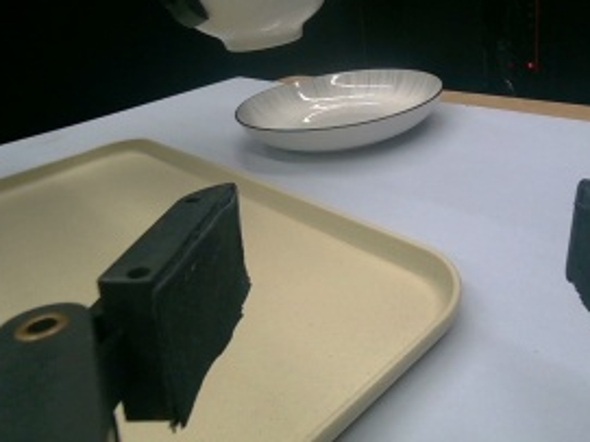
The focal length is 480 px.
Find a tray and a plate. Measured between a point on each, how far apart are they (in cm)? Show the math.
Tray: pixel (384, 279), depth ≈ 21.5 cm
Plate: pixel (340, 109), depth ≈ 46.6 cm
Difference in the image plane ≈ 11.9 cm
Depth difference = 46.6 - 21.5 = 25.1 cm
Distance = √(difference in the image plane² + depth difference²) = √(11.9² + 25.1²) = 27.8 cm
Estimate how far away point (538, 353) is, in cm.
17.0
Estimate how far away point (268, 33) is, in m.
0.323
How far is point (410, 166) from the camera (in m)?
0.333
